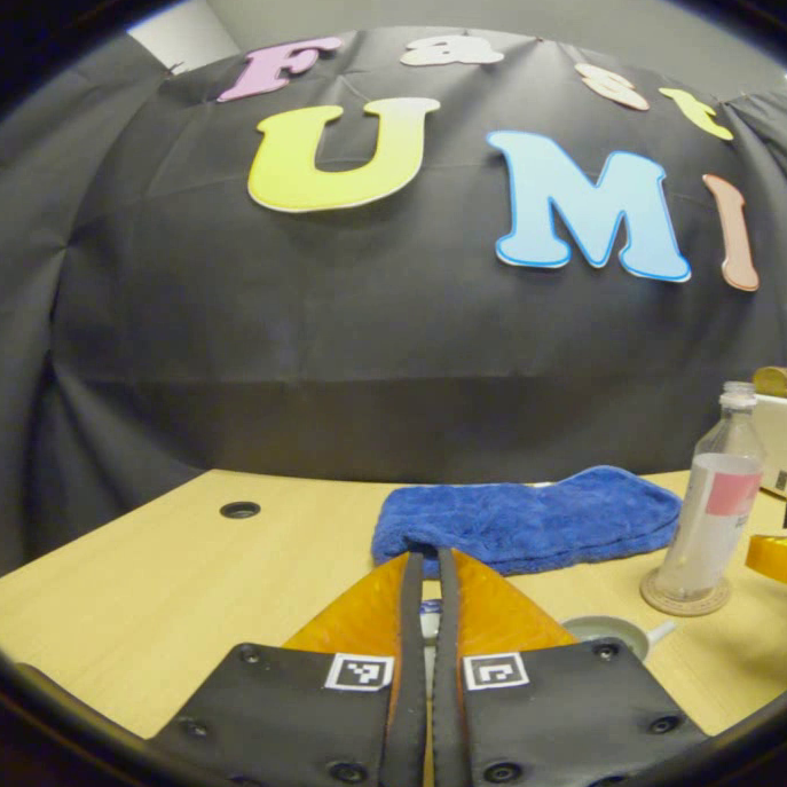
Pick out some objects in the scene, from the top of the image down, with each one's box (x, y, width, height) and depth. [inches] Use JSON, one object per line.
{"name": "colorful letter sign", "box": [247, 97, 193, 115], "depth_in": 19.7}
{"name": "colorful letter sign", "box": [487, 131, 204, 151], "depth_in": 20.5}
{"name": "clear plastic bottle", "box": [652, 381, 113, 220], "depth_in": 7.8}
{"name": "blue towel", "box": [371, 466, 311, 109], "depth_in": 14.8}

